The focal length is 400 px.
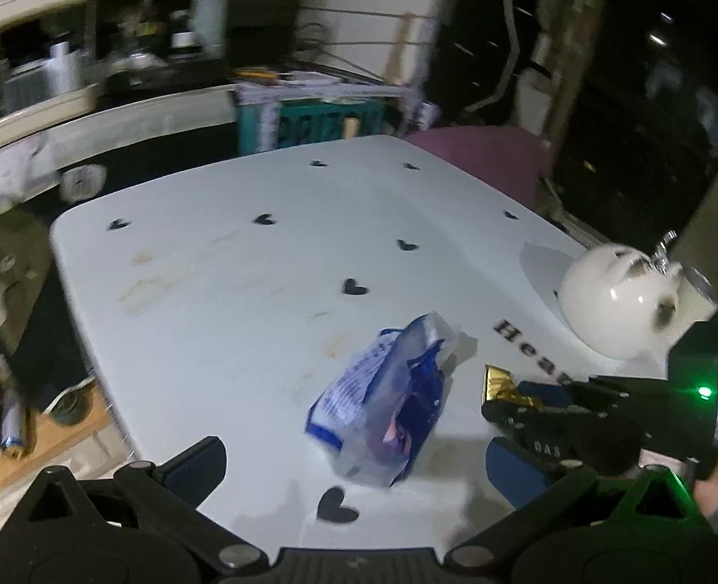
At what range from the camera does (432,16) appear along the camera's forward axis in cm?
75.3

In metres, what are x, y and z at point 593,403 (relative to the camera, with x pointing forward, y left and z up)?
(0.257, -0.182, -0.080)

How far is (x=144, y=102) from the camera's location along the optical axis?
0.555m

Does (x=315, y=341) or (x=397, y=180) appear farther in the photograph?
(x=397, y=180)

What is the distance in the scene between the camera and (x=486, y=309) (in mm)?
412

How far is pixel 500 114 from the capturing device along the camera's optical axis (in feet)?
3.619

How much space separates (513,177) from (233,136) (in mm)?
839

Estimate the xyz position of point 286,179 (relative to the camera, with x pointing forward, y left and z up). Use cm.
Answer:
(57.2, 10.8, 17.1)

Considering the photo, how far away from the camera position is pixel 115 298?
331 mm

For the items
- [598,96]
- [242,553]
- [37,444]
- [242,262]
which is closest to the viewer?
[242,553]

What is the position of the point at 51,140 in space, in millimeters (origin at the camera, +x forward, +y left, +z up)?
(461, 490, 270)

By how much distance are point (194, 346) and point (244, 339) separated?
0.143 ft

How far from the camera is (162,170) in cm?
65.6

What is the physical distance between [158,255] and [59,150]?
352 millimetres

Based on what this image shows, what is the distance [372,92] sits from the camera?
83.1 cm

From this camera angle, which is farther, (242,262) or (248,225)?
(248,225)

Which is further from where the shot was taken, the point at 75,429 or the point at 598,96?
the point at 598,96

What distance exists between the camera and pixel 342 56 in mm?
946

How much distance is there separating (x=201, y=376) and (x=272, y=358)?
0.060 metres

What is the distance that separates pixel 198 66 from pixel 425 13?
20.62 inches

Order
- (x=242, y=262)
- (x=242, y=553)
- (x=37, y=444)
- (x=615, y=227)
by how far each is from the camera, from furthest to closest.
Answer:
(x=615, y=227) → (x=37, y=444) → (x=242, y=262) → (x=242, y=553)

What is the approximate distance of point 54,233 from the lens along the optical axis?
1.299ft

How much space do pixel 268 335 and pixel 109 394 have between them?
0.143 metres
